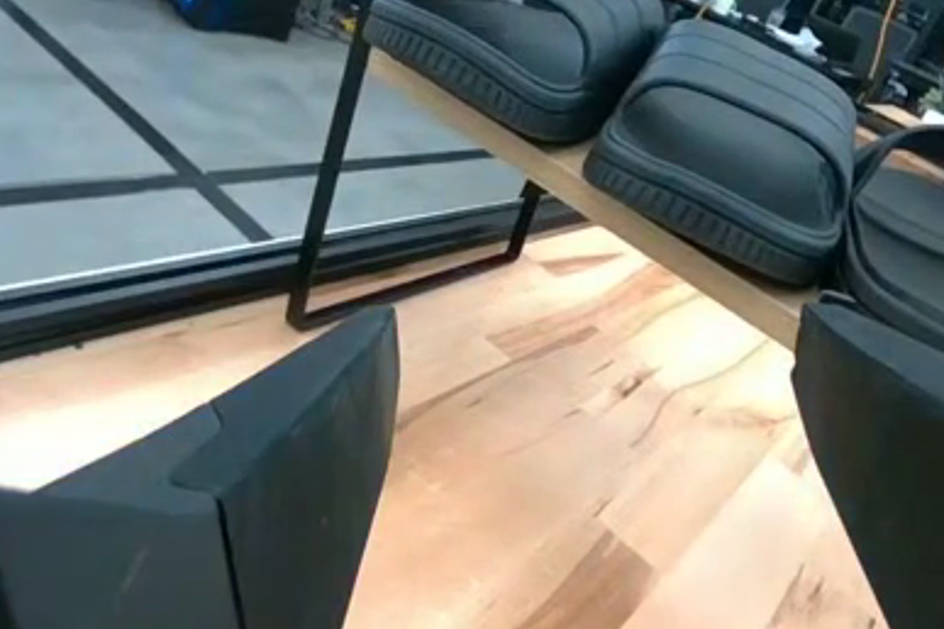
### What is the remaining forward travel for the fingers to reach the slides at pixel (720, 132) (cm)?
16.5 cm

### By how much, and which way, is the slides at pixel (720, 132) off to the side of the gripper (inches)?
2.1 in right

